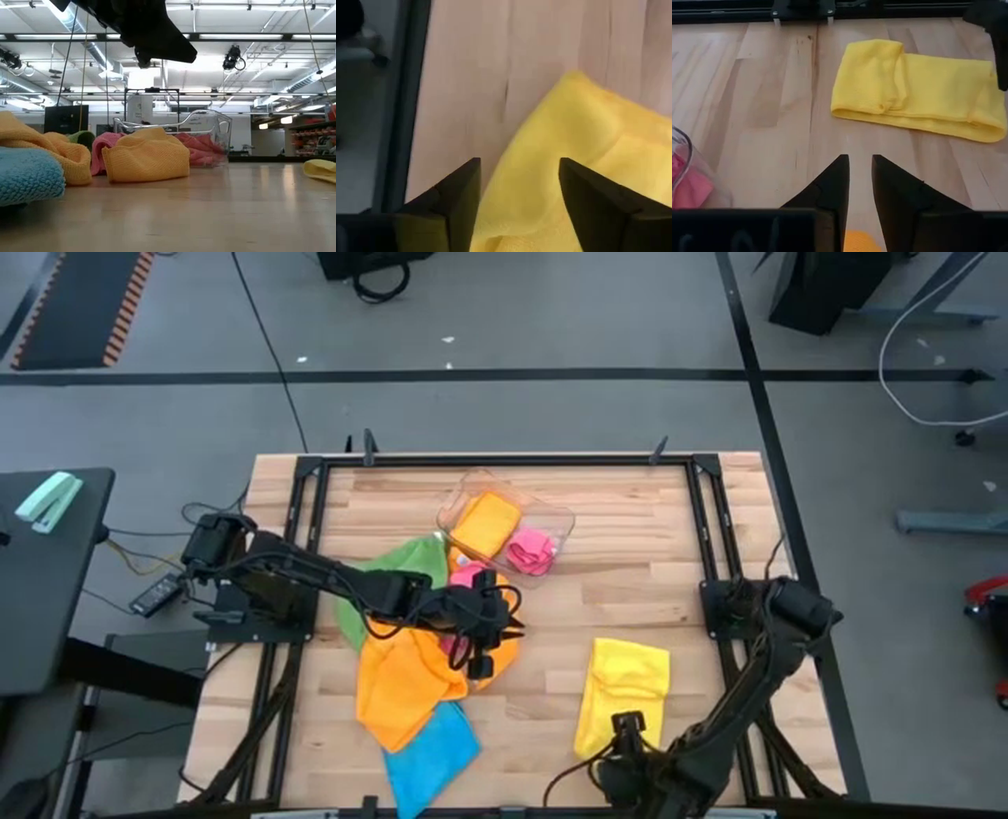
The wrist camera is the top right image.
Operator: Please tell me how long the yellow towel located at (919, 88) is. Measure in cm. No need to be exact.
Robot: 24 centimetres
